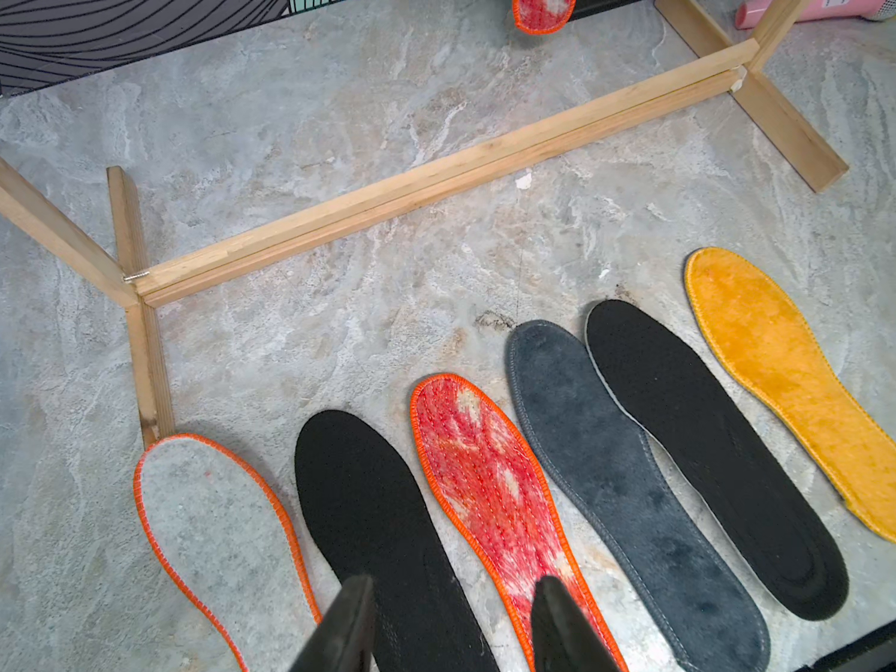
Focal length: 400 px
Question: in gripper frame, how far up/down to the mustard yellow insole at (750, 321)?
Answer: 1.0 inches down

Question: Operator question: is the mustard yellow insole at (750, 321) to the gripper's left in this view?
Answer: No

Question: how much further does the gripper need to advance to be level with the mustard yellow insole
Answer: 9.4 inches

